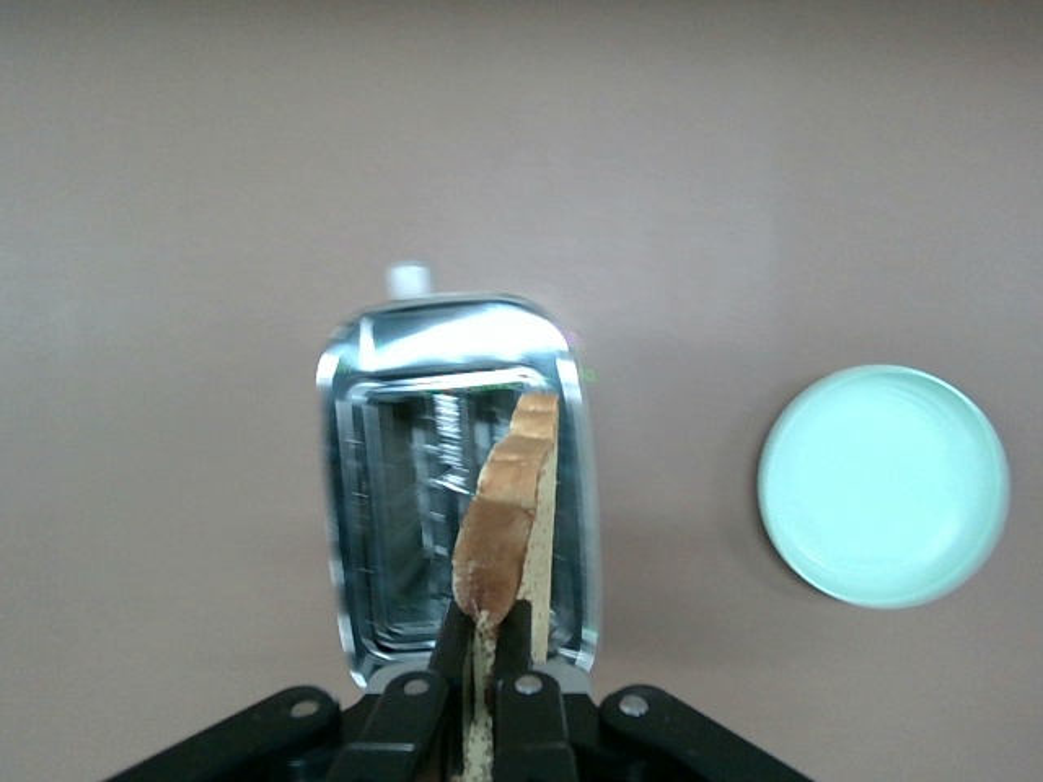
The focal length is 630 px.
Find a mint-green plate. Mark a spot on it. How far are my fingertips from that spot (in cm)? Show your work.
Where the fingertips would meet: pixel (487, 636), depth ≈ 16.4 cm
Mint-green plate: pixel (885, 487), depth ≈ 53.3 cm
Forward = object depth - fingertip depth = 53.3 - 16.4 = 36.9 cm
Right of the fingertips ≈ 31.5 cm
Down from the fingertips ≈ 1.4 cm
Total distance = √(forward² + right² + down²) = √(36.9² + 31.5² + 1.4²) = 48.5 cm
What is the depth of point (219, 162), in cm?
54.9
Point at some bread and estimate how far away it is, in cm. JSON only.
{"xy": [506, 541], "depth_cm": 15.9}
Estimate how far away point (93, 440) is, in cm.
56.0
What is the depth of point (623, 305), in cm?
54.1
